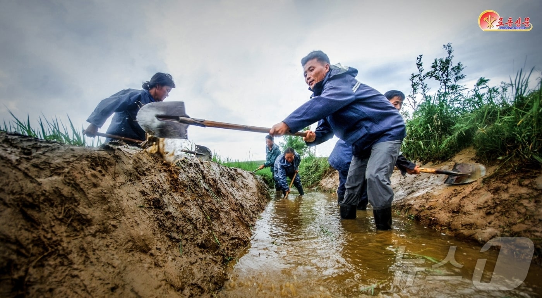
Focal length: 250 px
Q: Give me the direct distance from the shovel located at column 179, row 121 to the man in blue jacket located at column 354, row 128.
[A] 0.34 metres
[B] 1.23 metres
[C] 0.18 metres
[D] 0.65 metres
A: B
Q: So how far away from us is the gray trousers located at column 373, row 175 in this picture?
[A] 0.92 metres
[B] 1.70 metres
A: B
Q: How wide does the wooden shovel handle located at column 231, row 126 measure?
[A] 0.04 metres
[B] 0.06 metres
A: A
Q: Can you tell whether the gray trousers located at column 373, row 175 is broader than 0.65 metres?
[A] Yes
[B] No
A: B
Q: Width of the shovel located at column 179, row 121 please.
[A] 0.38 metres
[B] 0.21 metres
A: B
